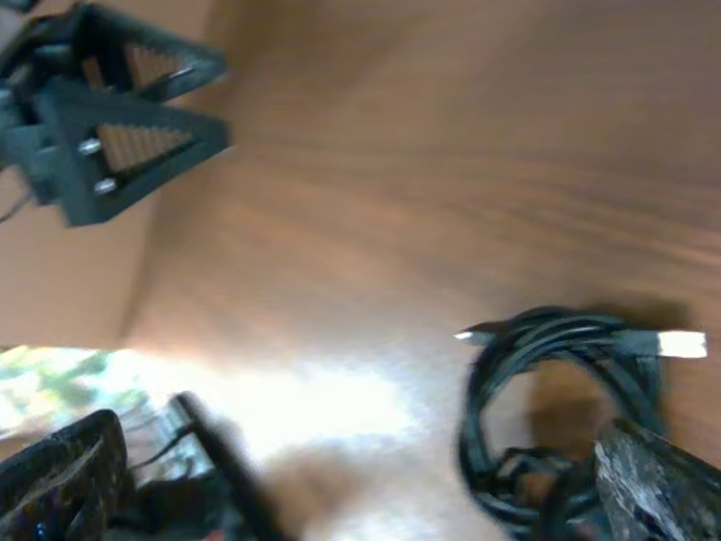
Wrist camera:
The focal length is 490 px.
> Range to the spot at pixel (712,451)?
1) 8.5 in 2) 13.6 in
1)
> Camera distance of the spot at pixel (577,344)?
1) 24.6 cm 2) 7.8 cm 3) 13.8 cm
1)
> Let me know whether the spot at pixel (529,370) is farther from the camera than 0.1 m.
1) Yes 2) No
1)
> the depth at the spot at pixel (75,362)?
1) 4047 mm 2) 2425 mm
2)
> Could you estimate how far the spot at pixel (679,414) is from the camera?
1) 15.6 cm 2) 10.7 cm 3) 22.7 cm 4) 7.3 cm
3)
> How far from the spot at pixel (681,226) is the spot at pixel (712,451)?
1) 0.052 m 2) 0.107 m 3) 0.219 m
2)
